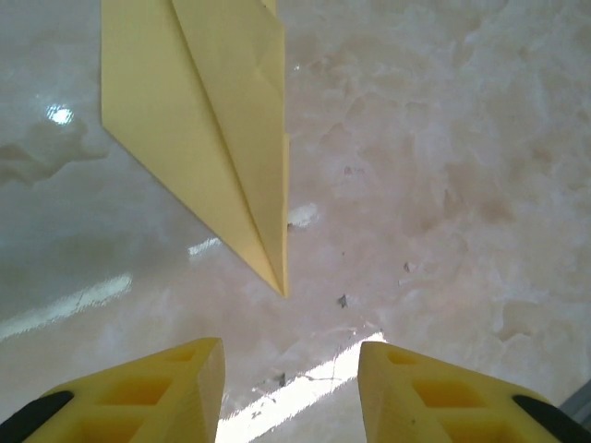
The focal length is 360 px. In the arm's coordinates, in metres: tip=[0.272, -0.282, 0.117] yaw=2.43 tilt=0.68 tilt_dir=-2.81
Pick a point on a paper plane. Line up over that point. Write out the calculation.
Paper plane: at (213, 121)
Where the gripper would land: (216, 312)
Offset right in the image ~ -0.005 m
Offset up in the image ~ 0.102 m
Image right, in the arm's axes = (cos(yaw), sin(yaw)) = (cos(2.43), sin(2.43)) = (-0.757, 0.653)
Image up, in the arm's axes = (-sin(yaw), cos(yaw)) = (-0.653, -0.757)
Move = offset right * image right + offset up * image up = -0.005 * (-0.757, 0.653) + 0.102 * (-0.653, -0.757) = (-0.063, -0.080) m
Target = tip + move = (0.272, -0.282) + (-0.063, -0.080) = (0.209, -0.362) m
Distance to move = sqrt((-0.063)**2 + (-0.080)**2) = 0.102 m
Lined up before moving (within 0.02 m)? 0.102 >= 0.02, so no
